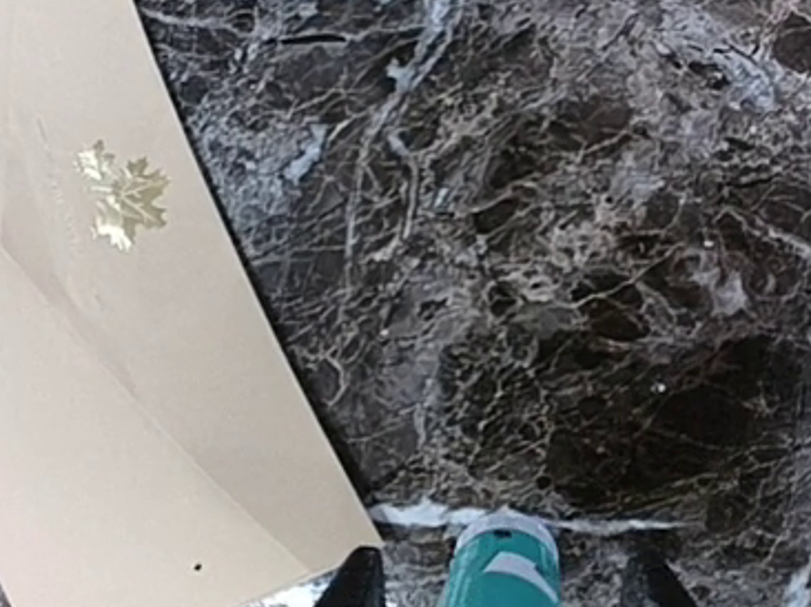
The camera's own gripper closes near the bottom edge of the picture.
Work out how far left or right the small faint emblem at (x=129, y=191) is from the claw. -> 96 mm left to line up with the small faint emblem at (x=129, y=191).
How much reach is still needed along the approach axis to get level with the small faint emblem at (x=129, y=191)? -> 100 mm from the fingertips.
